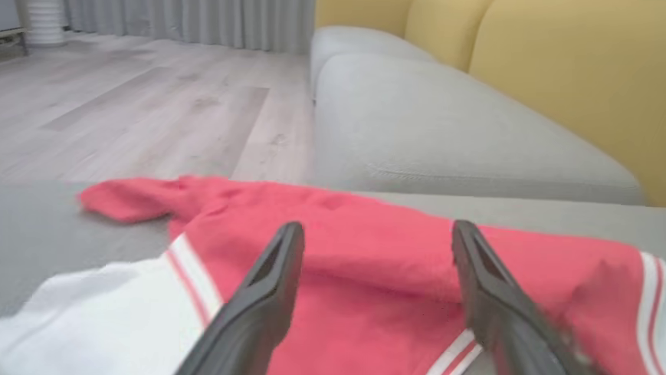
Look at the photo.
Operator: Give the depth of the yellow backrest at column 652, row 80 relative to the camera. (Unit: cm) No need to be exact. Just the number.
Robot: 66
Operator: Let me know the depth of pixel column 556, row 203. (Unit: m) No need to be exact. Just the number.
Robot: 0.41
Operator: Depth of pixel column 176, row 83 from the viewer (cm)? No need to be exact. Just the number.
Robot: 215
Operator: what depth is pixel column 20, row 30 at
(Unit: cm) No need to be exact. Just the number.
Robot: 237
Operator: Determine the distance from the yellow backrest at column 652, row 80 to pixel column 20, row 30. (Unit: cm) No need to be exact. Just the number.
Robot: 307
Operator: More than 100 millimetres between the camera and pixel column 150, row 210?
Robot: Yep.
